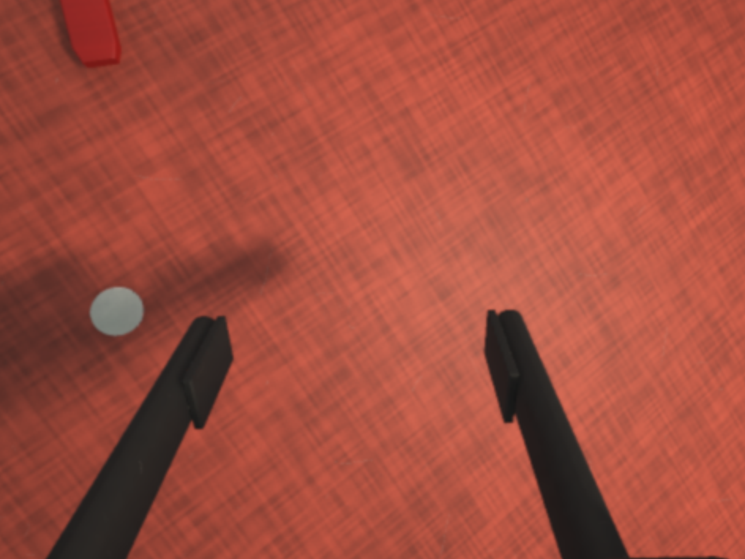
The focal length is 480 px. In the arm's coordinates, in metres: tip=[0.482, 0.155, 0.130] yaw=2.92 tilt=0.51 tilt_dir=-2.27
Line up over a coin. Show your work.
Coin: at (117, 311)
Where the gripper would land: (323, 297)
Gap right in the picture ≈ -0.084 m
Gap up in the picture ≈ -0.001 m
Picture right, in the arm's axes = (cos(yaw), sin(yaw)) = (cos(2.92), sin(2.92)) = (-0.976, 0.220)
Picture up, in the arm's axes = (-sin(yaw), cos(yaw)) = (-0.220, -0.976)
Move = gap right × picture right + gap up × picture up = -0.084 × (-0.976, 0.220) + (-0.001) × (-0.220, -0.976) = (0.082, -0.018) m
Target = tip + move = (0.482, 0.155) + (0.082, -0.018) = (0.564, 0.137) m
Distance to move = √(0.082² + (-0.018)²) = 0.084 m
Lined up before moving (within 0.02 m)? 0.084 ≥ 0.02, so no
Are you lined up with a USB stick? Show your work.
USB stick: at (87, 11)
Where the gripper would land: (323, 297)
Gap right in the picture ≈ -0.091 m
Gap up in the picture ≈ 0.118 m
Picture right, in the arm's axes = (cos(yaw), sin(yaw)) = (cos(2.92), sin(2.92)) = (-0.976, 0.220)
Picture up, in the arm's axes = (-sin(yaw), cos(yaw)) = (-0.220, -0.976)
Move = gap right × picture right + gap up × picture up = -0.091 × (-0.976, 0.220) + 0.118 × (-0.220, -0.976) = (0.063, -0.135) m
Target = tip + move = (0.482, 0.155) + (0.063, -0.135) = (0.545, 0.020) m
Distance to move = √(0.063² + (-0.135)²) = 0.149 m
Lined up (within 0.02 m)? 0.149 ≥ 0.02, so no
